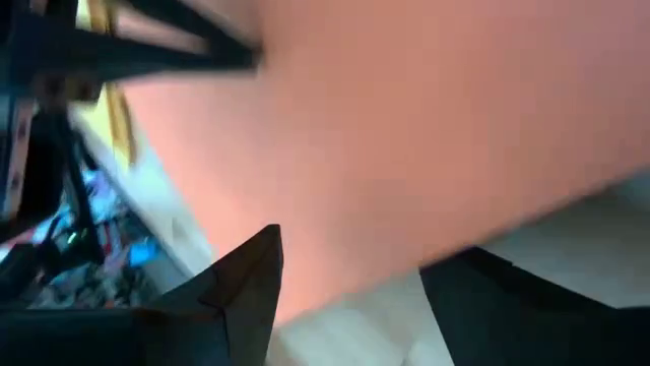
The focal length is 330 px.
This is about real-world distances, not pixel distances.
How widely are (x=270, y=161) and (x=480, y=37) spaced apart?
4.03 inches

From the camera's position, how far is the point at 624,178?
0.08 meters

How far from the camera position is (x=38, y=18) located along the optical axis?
0.350ft

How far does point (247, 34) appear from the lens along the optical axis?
145 mm

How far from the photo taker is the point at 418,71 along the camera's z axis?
99mm

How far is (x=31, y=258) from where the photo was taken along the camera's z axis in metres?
0.50

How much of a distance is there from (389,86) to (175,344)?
0.303 feet

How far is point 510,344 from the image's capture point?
0.205 ft

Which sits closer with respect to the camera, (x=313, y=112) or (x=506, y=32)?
(x=506, y=32)

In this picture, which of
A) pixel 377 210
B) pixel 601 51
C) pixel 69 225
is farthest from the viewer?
pixel 69 225

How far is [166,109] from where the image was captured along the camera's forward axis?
0.706 feet

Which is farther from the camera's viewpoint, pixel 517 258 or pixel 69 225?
pixel 69 225

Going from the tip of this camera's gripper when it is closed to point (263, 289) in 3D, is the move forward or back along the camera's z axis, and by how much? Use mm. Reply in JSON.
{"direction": "back", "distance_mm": 30}

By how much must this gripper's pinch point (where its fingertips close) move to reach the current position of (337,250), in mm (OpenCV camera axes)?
(-5, 10, 35)

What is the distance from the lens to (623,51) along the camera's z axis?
2.69 inches

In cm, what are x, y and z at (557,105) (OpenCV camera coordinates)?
(5.5, -1.9, 7.8)

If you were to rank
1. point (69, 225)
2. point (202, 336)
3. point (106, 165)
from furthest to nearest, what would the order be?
point (69, 225), point (106, 165), point (202, 336)

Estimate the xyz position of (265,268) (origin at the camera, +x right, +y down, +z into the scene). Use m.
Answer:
(-0.014, 0.020, 0.080)

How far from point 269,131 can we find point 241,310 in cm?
10.2

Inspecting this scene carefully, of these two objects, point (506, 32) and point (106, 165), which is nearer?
point (506, 32)

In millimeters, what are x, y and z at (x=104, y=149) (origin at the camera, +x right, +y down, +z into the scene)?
(-251, -40, 373)

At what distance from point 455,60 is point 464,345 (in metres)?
0.07

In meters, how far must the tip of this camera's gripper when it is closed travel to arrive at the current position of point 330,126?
0.05

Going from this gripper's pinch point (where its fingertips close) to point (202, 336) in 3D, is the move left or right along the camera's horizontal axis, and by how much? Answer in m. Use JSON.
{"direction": "left", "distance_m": 0.028}

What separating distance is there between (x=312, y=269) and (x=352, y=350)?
0.05 metres

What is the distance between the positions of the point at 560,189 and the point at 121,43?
147 mm

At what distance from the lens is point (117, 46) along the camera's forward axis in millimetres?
117
